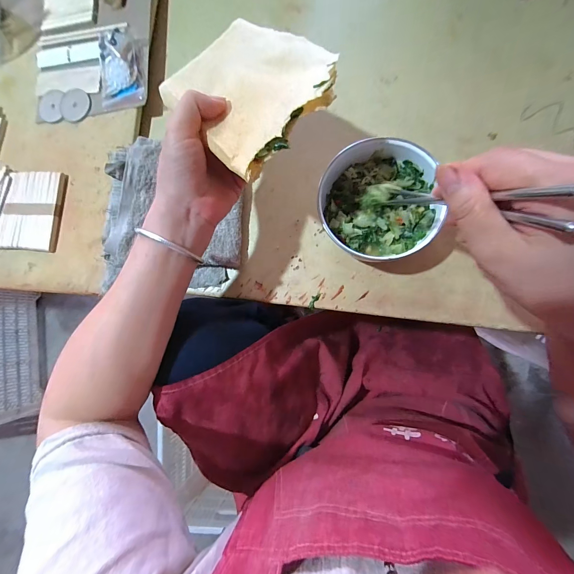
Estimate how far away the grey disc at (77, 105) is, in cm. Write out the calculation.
Opposite edges: (75, 88), (75, 123)
Actual size ≈ 5.6 cm
Apparent size = 123 − 88 = 35 px
Focal length ≈ 280 px
Distance = focal length × actual size ÷ apparent size = 280 × 5.6 ÷ 35 = 44.8 cm
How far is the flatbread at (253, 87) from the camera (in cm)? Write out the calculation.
Opposite edges: (337, 54), (226, 166)
Actual size ≈ 14.9 cm
Apparent size = √((337 − 226)² + (166 − 54)²) = 158 px
Distance = focal length × actual size ÷ apparent size = 280 × 14.9 ÷ 158 = 26.4 cm
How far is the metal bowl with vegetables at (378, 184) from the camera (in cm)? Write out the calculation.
Opposite edges: (317, 206), (447, 207)
Actual size ≈ 16.0 cm
Apparent size = √((447 − 317)² + (207 − 206)²) = 130 px
Distance = focal length × actual size ÷ apparent size = 280 × 16.0 ÷ 130 = 34.5 cm
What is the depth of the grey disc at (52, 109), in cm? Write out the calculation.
Opposite edges: (52, 90), (52, 123)
Actual size ≈ 5.5 cm
Apparent size = 123 − 90 = 33 px
Distance = focal length × actual size ÷ apparent size = 280 × 5.5 ÷ 33 = 46.7 cm
